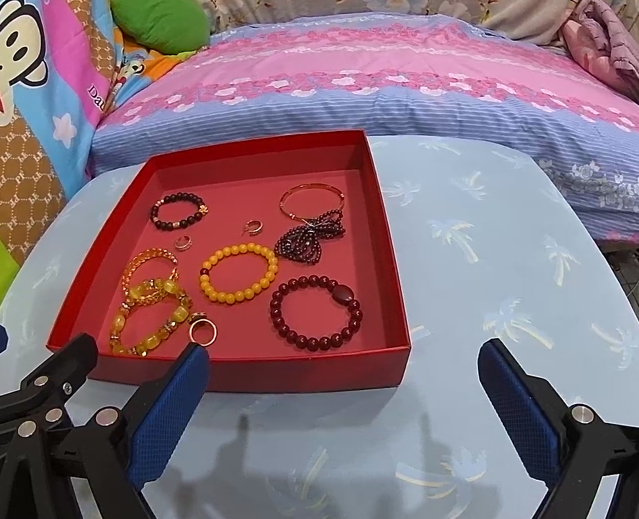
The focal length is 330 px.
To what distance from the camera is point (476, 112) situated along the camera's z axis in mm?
391

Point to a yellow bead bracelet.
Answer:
(230, 295)

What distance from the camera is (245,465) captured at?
162 millimetres

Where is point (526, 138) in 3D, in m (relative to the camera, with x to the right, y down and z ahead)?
(0.295, -0.175, 0.389)

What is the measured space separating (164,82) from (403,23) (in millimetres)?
729

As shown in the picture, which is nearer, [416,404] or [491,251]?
[416,404]

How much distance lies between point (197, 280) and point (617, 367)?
33.6cm

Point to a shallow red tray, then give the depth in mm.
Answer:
(289,376), 169 mm

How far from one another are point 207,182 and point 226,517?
320 millimetres

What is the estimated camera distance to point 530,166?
0.333 metres

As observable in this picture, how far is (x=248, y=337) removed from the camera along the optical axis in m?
0.220

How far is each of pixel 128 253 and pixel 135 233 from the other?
0.025 meters

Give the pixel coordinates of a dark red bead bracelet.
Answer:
(343, 293)

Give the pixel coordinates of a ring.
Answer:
(203,330)

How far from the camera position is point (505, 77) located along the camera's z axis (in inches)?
19.66

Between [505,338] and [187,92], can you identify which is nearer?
[505,338]

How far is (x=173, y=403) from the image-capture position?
7.8 cm

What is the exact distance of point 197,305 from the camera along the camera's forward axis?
24.3cm

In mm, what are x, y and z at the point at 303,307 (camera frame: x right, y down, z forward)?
(-12, 34, 233)

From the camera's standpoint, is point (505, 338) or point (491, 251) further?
point (491, 251)

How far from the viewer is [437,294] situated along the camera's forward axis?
227 mm
